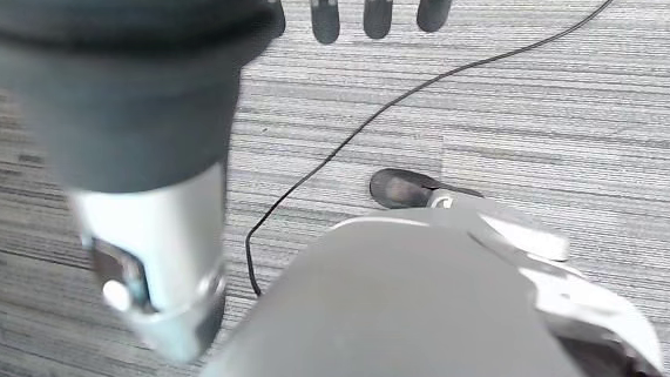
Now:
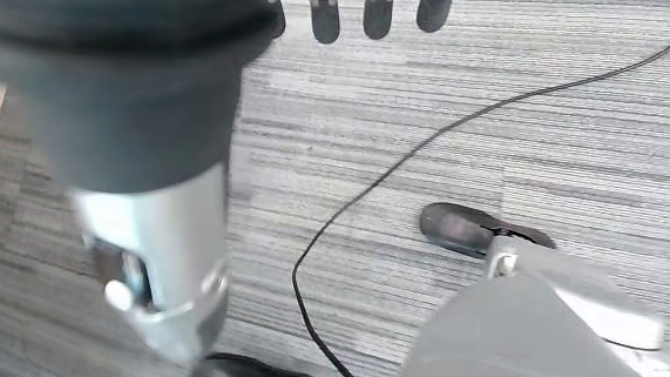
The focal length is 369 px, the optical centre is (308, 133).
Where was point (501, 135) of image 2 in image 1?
[441, 107]
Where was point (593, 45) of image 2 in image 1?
[521, 18]
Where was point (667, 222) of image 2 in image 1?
[584, 177]
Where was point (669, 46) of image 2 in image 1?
[589, 16]
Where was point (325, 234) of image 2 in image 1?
[284, 208]
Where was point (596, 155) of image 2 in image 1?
[523, 120]
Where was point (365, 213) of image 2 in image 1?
[319, 186]
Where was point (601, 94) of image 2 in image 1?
[528, 64]
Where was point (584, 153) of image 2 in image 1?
[513, 119]
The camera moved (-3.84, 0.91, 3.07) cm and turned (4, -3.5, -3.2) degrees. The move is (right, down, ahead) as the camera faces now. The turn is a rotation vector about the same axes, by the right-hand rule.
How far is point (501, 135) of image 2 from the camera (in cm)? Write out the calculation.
Match in image 1: (441, 107)
Lens distortion: small
With the camera's turn undone = (441, 107) rotated by (-4, 3.5, 3.2) degrees = (467, 141)
Parallax in x = 467 - 501 = -34 px
Pixels from centre = 467 - 308 = 159 px
Depth = (focal length * move right - pixels from centre * move ahead) / parallax = (369 * (-3.84) - 159 * 3.07) / (-34) = (-1416.96 - 488.13) / (-34) = -1905.09 / (-34) = 56.0 cm
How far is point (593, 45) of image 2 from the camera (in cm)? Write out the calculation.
Match in image 1: (521, 18)
Lens distortion: small
With the camera's turn undone = (521, 18) rotated by (-4, 3.5, 3.2) degrees = (553, 55)
Parallax in x = 553 - 593 = -40 px
Pixels from centre = 553 - 308 = 245 px
Depth = (focal length * move right - pixels from centre * move ahead) / parallax = (369 * (-3.84) - 245 * 3.07) / (-40) = (-1416.96 - 752.15) / (-40) = -2169.11 / (-40) = 54.2 cm
